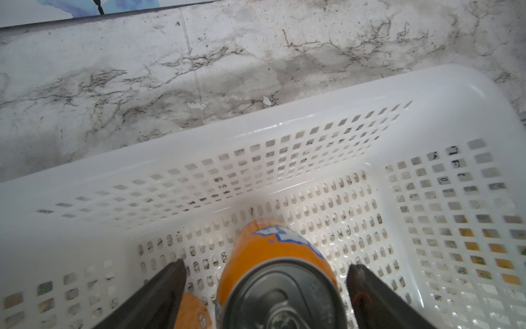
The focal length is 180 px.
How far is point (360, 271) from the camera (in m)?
0.09
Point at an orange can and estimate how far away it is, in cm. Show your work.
Location: (278, 283)
Edges: (222, 273), (332, 273)
Span in pixels = 332 − 222 = 110 px
Real span ≈ 5.2 cm
Depth = focal length × real span / span in pixels = 180 × 5.2 / 110 = 8.5 cm
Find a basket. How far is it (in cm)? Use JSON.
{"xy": [386, 165], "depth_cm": 19.5}
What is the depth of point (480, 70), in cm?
25.7
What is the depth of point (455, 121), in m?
0.13
